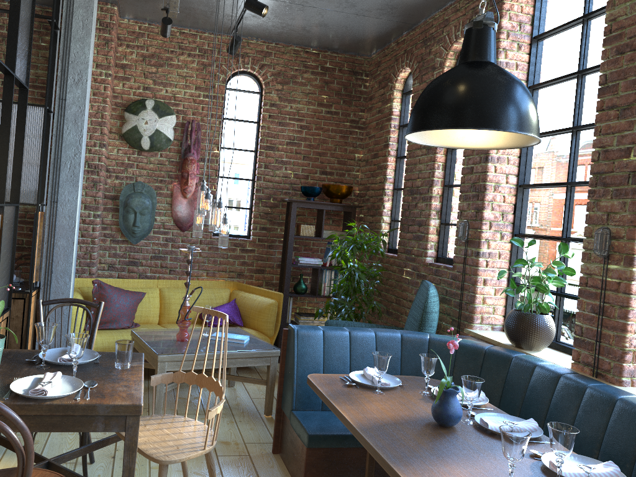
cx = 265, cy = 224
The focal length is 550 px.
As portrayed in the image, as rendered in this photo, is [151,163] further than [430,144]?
Yes

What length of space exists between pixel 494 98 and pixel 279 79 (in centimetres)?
401

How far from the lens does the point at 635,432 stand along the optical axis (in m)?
2.28

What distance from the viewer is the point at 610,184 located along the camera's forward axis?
274cm

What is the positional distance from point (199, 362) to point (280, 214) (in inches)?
95.7

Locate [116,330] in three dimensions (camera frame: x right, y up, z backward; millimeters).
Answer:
(-1291, -914, -4731)

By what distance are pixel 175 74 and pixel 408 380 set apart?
3.91 meters

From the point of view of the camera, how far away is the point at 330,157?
596cm

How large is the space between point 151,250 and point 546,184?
3.65 metres

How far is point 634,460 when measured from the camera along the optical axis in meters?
2.25

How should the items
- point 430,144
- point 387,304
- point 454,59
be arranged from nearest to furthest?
1. point 430,144
2. point 454,59
3. point 387,304

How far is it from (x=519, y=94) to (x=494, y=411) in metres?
1.46

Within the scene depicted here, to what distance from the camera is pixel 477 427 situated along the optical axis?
233cm

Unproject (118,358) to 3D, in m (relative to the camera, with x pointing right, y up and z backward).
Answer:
(-0.67, -0.61, -2.49)

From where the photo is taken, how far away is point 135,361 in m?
2.64

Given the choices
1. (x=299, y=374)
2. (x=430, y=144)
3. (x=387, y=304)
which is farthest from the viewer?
(x=387, y=304)

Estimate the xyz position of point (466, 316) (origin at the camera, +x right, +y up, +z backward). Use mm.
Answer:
(1411, -646, -3843)

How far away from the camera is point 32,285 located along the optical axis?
146 inches

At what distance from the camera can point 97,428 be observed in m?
2.07

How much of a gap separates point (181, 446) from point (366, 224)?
374cm

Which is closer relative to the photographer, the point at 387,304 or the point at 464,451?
the point at 464,451

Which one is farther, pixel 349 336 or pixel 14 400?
pixel 349 336

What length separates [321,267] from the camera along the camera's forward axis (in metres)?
5.63
